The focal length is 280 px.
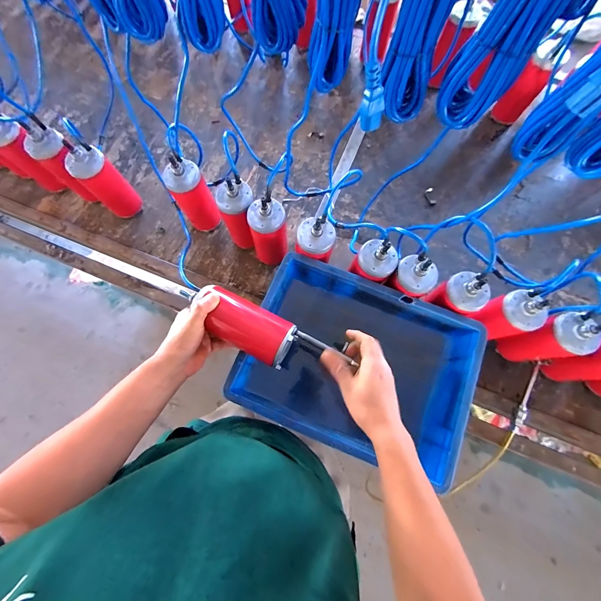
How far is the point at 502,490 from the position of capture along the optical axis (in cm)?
121.6

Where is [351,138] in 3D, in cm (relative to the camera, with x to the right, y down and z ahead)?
(14.4, -45.4, 78.0)

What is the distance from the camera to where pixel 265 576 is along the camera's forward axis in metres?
0.219

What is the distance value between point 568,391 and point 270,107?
101.9cm

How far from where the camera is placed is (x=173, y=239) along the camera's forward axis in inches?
27.80

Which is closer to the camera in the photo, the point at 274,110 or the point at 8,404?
the point at 274,110

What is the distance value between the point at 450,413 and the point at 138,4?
0.809 m

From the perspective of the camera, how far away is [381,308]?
0.605 m

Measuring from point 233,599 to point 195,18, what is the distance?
64.2 centimetres

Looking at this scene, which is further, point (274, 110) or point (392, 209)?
point (274, 110)

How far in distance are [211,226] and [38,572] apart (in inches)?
25.32

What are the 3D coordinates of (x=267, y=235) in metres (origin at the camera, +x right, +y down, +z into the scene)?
(-0.066, -0.131, 0.562)

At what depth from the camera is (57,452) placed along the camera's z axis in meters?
0.323

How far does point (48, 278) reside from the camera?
1.497 metres

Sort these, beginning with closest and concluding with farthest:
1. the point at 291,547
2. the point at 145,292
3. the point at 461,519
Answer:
the point at 291,547
the point at 145,292
the point at 461,519

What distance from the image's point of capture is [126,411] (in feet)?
1.223

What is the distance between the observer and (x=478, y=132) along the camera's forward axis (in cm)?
77.4

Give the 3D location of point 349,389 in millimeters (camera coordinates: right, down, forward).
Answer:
(70, 128, 400)

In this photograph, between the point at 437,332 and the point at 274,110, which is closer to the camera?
the point at 437,332

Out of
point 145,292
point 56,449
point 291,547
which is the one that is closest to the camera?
point 291,547

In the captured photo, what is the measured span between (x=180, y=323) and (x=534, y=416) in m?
0.759

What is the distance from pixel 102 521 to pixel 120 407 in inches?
7.27

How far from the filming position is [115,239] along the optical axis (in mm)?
700
